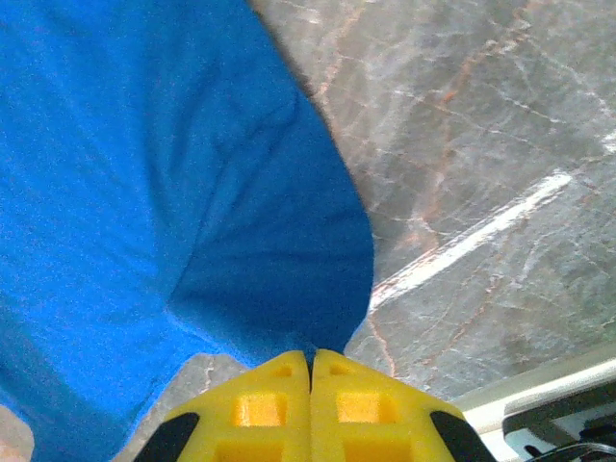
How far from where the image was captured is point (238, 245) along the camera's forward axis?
20.9cm

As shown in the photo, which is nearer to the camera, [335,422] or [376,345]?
[335,422]

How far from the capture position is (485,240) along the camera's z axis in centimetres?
16.1

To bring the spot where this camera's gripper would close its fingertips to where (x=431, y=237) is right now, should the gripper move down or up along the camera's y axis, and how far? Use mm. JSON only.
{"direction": "up", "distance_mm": 31}

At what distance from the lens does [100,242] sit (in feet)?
0.837

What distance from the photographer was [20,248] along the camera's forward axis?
29.1cm

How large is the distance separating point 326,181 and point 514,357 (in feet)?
0.417

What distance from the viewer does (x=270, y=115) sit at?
16.7 cm

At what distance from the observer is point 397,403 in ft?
0.222

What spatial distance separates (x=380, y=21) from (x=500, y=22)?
0.132 feet

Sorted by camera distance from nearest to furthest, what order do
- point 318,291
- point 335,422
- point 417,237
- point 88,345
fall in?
point 335,422 < point 417,237 < point 318,291 < point 88,345

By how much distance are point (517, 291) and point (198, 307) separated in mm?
171

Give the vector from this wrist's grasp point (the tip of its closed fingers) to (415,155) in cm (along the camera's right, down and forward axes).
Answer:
(4.2, -6.5, 6.1)

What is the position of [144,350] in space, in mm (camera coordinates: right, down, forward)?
(-133, 98, 296)

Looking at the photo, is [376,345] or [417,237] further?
[376,345]

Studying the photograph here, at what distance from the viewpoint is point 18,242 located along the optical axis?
0.944ft

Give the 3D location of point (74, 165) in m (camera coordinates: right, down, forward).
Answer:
(-0.145, -0.038, 0.228)

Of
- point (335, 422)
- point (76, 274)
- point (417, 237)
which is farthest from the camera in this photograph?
point (76, 274)

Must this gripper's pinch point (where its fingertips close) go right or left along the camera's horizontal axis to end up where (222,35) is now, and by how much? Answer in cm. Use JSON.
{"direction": "left", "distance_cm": 3.8}

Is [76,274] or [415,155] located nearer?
[415,155]

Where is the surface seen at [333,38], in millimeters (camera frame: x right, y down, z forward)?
(8, -73, 145)

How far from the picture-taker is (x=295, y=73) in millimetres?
156

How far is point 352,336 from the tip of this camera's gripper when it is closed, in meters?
0.128

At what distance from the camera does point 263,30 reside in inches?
5.92

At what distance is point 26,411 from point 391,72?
0.543 meters

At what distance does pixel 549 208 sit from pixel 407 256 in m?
0.061

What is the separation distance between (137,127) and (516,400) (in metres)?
0.247
